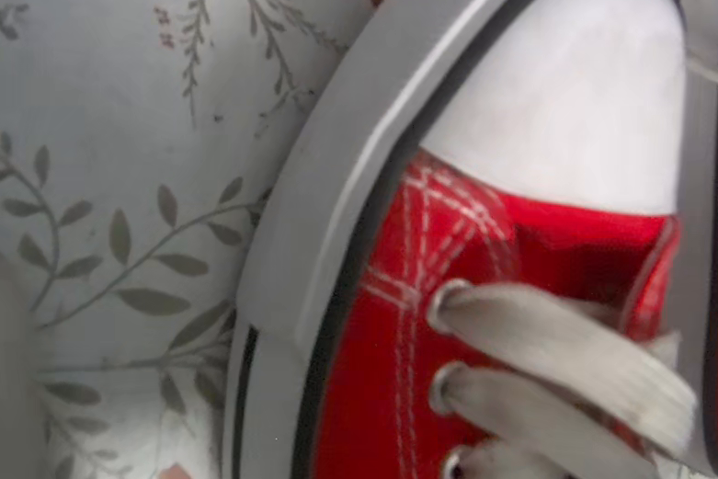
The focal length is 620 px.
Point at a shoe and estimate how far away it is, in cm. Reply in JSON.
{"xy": [458, 386], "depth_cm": 10.7}
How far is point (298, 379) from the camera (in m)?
0.100
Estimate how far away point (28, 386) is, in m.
0.102
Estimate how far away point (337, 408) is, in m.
0.101
